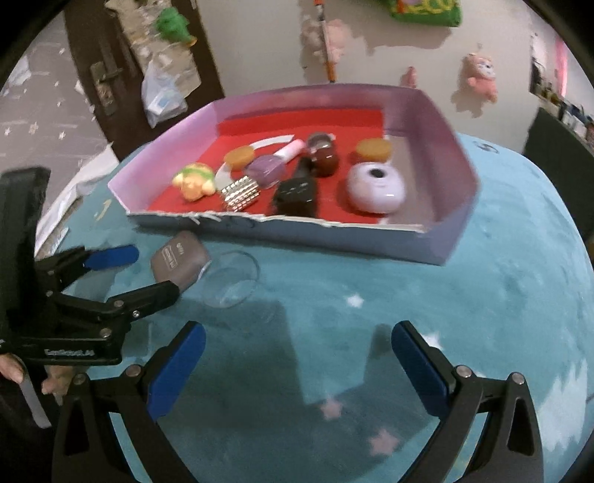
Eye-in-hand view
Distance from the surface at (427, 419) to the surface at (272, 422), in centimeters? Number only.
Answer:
8.2
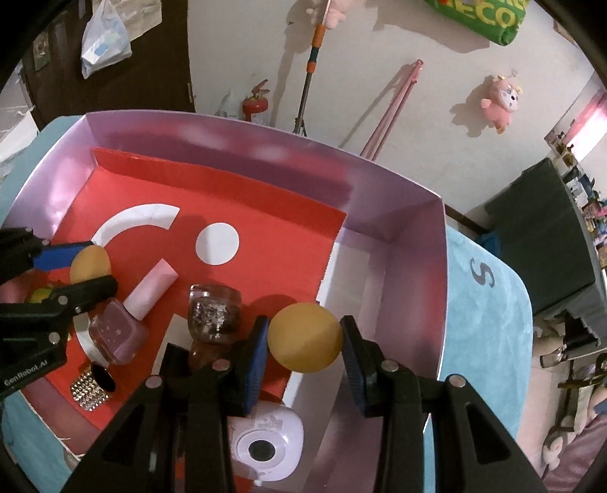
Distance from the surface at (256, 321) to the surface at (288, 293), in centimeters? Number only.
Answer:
4.0
